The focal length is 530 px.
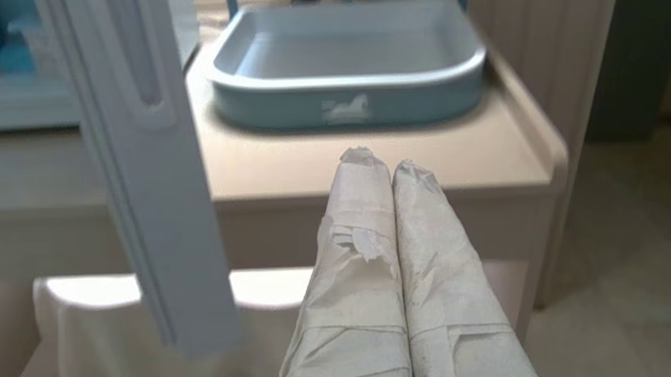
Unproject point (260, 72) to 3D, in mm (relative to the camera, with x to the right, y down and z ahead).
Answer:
(-105, -162, 767)

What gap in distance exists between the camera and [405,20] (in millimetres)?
871

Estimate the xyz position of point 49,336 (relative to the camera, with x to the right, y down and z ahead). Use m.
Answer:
(-0.474, 0.246, 0.885)

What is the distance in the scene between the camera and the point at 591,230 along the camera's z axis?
1741 millimetres

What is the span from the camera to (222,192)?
0.514 m

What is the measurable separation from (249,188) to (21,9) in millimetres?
484

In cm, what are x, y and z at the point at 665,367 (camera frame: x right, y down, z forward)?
(87.0, 47.2, 136.4)

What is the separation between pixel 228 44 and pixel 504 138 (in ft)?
1.295

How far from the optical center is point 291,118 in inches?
23.89

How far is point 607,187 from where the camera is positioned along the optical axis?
6.242 feet

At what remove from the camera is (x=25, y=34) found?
0.629 meters

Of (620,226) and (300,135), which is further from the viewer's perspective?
(620,226)

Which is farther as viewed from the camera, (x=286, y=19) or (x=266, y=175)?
(x=286, y=19)

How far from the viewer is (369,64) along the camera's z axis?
0.777 m

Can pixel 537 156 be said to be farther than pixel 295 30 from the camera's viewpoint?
No

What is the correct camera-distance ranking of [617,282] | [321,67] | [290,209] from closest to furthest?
[290,209] < [321,67] < [617,282]

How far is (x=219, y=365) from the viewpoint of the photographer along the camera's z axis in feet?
2.592

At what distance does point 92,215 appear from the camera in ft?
1.709

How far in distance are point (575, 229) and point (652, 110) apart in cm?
91.1

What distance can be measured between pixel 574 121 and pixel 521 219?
2.594 ft

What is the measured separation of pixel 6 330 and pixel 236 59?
628mm

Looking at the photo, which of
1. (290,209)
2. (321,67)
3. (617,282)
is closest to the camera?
(290,209)

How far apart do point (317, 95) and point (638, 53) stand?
6.638 ft
